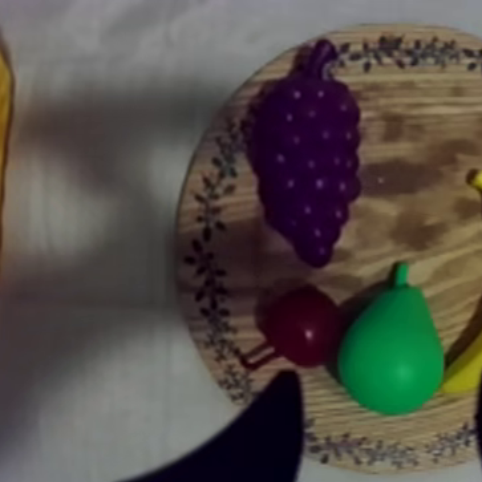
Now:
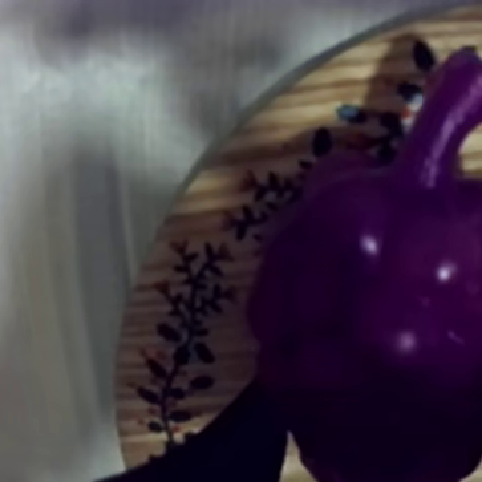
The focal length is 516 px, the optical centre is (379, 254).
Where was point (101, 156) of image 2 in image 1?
[186, 90]
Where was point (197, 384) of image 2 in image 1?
[226, 189]
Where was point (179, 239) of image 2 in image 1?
[228, 116]
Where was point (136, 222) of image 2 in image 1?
[200, 120]
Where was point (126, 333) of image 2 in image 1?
[195, 162]
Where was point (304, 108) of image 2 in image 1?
[284, 65]
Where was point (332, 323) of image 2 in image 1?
[299, 115]
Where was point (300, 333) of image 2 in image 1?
[286, 123]
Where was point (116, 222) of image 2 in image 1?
[190, 120]
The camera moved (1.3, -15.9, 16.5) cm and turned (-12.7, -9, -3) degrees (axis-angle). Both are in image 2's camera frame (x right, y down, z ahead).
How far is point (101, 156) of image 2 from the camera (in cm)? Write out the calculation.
Match in image 1: (186, 90)
Lens distortion: too large to triangulate
Depth ≈ 14.5 cm
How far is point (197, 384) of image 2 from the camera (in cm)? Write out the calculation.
Match in image 1: (226, 189)
Lens distortion: too large to triangulate
Depth ≈ 15.3 cm
